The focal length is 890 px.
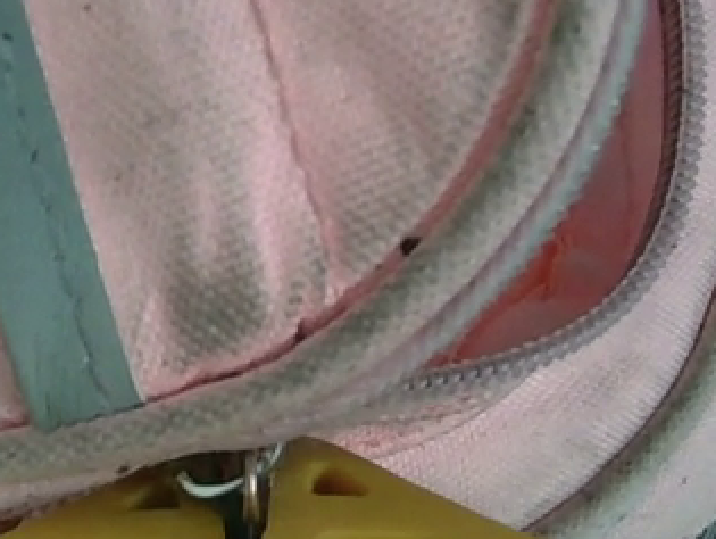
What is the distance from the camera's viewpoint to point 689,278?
0.352 ft

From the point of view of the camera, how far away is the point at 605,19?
6.8cm

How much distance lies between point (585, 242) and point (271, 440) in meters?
0.04

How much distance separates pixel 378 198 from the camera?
72mm

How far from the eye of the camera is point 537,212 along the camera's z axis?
0.07 m

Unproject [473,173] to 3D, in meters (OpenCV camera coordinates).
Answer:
(0.009, -0.008, 0.071)

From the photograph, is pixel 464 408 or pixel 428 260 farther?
pixel 464 408

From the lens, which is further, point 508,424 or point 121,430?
point 508,424

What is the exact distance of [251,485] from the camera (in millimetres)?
81

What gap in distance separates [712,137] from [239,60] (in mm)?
61

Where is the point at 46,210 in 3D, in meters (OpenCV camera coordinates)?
(-0.023, -0.004, 0.063)

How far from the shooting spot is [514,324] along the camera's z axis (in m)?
0.09

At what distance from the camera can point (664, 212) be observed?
102mm

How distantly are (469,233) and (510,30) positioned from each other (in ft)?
0.05

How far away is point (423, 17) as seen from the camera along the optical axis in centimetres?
7.1

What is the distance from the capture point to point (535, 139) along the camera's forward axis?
2.77 inches

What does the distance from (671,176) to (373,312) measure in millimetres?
48

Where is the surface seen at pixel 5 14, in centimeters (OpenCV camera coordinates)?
(-2.5, -1.8, 5.9)
